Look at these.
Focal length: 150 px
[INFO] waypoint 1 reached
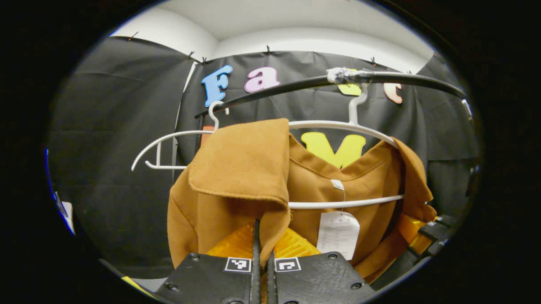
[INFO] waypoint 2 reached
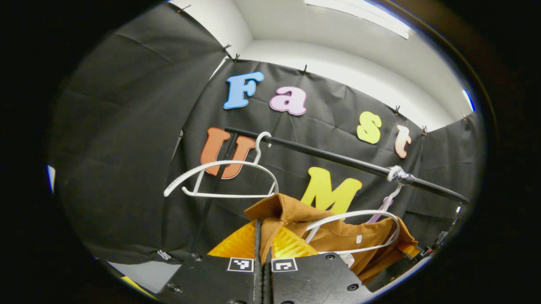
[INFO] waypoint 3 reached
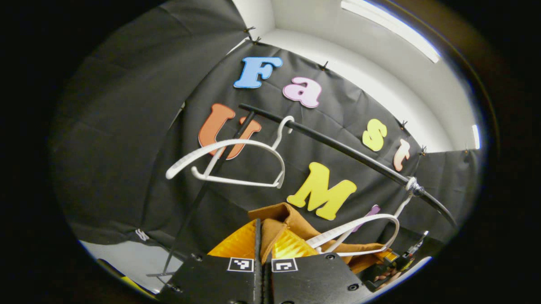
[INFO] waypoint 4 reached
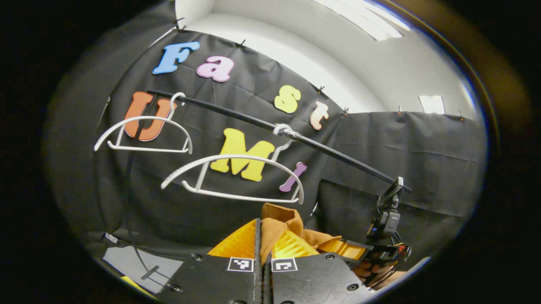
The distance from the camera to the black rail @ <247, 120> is 28.2 centimeters.
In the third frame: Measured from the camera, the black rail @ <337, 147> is 23.2 centimeters away.
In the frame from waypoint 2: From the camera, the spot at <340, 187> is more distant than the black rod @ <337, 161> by 41.3 centimeters.
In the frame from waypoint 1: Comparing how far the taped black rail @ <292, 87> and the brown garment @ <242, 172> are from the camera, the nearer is the brown garment.
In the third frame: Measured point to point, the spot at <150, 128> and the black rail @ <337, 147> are 78.3 centimeters apart.
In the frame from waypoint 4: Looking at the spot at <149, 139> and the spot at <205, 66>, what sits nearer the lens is the spot at <149, 139>.
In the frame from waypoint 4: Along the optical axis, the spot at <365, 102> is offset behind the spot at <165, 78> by 109.7 centimeters.
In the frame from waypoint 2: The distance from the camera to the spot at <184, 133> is 75.9 centimeters.
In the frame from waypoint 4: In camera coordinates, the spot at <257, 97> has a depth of 80.4 centimeters.
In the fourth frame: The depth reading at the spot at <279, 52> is 90.9 centimeters.
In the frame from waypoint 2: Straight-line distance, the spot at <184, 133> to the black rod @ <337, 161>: 84.2 centimeters.
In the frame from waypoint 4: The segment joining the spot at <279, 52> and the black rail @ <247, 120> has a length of 106.1 centimeters.
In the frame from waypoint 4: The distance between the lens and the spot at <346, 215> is 86.1 centimeters.
